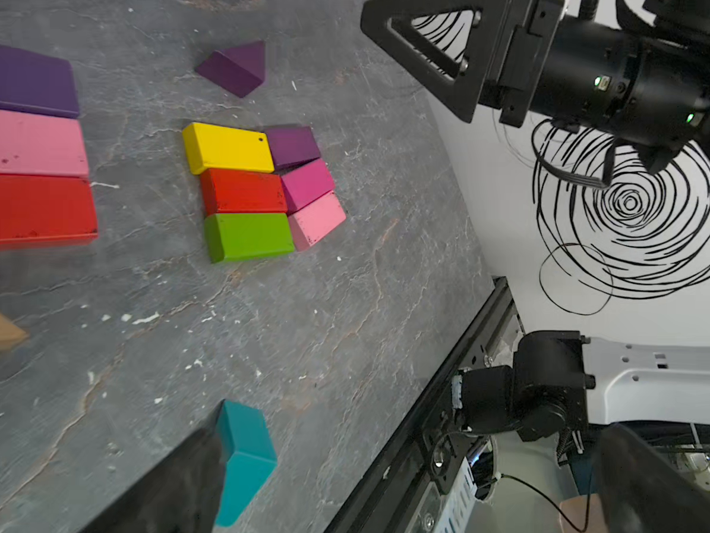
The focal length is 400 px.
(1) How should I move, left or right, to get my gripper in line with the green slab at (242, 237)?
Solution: Left, no doubt.
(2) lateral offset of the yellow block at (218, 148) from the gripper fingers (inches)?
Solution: 5.2 in to the left to line up with the yellow block at (218, 148).
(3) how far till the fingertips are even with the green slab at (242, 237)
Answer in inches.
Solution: It's 6.9 in.
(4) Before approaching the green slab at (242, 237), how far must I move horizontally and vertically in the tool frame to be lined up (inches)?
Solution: To center the green slab at (242, 237) on the tool axis, the gripper moves 4.4 in to the left and 1.8 in down.
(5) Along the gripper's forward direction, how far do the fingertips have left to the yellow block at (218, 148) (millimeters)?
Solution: Approximately 207 mm.
